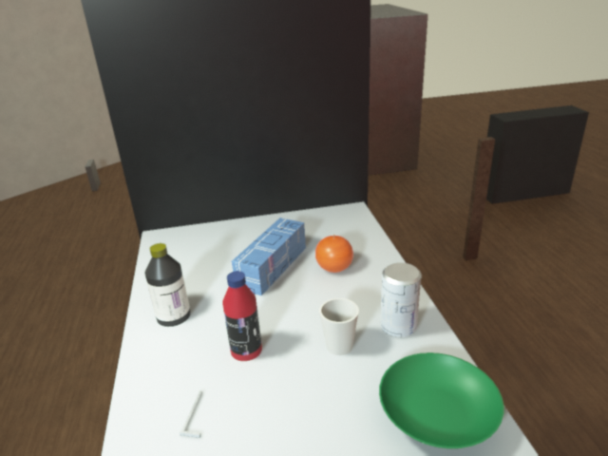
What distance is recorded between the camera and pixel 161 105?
113.0 centimetres

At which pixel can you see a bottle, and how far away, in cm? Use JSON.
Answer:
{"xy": [241, 318], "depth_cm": 80.3}

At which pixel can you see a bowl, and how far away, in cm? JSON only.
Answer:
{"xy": [441, 400], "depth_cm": 75.2}

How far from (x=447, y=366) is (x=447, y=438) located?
12.4cm

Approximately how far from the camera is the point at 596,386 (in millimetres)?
1866

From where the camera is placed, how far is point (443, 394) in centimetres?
76.1

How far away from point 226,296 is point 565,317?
193.4 centimetres

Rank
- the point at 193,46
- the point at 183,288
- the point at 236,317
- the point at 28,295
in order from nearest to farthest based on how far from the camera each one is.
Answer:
the point at 236,317 → the point at 183,288 → the point at 193,46 → the point at 28,295

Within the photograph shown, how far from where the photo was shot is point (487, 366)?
1980 millimetres

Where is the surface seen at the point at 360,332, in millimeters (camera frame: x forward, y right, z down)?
(898, 103, 191)

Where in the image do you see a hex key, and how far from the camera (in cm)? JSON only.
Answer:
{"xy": [189, 417], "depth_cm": 74.5}

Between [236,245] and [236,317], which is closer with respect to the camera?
[236,317]

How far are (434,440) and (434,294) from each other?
1775 mm

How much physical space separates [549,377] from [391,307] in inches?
55.22

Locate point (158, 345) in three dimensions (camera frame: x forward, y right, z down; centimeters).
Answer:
(89.5, -26.5, 21.3)

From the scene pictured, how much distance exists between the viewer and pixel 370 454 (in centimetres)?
68.2

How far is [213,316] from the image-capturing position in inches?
37.72

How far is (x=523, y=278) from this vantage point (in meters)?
2.473

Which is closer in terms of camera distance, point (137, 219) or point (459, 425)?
point (459, 425)

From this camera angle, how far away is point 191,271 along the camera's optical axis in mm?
1100
